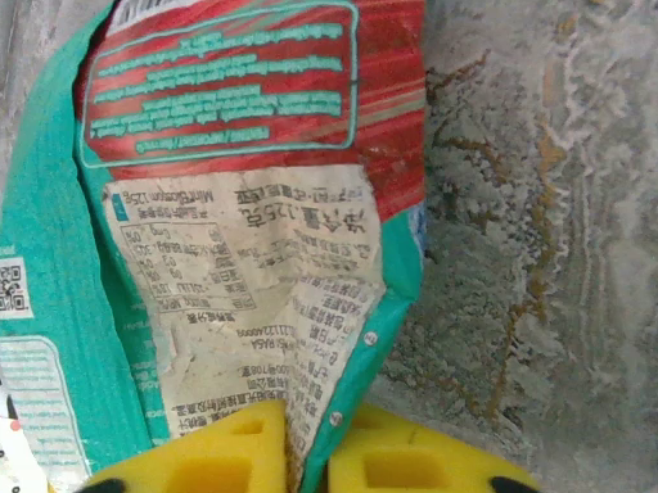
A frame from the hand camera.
Prompt: Quick one: the surface at 524,263 or the surface at 124,489, which is farther out from the camera?
Response: The surface at 524,263.

Prompt: I'd like to know which is nearer the camera: the surface at 374,4 or the surface at 166,289.
Response: The surface at 374,4.

Prompt: How far back from the lens is the surface at 172,90?
Response: 0.079 m.

Prompt: From the camera, how far is the surface at 657,474?
Response: 0.081 m.

Prompt: how far is the surface at 542,91 from the surface at 657,474 in real life
Response: 0.062 m.

Prompt: What is the depth value of the surface at 542,91?
Response: 0.077 m.

Prompt: Measure how far the surface at 124,489 and the surface at 374,4 are from each other.
Response: 0.071 m.

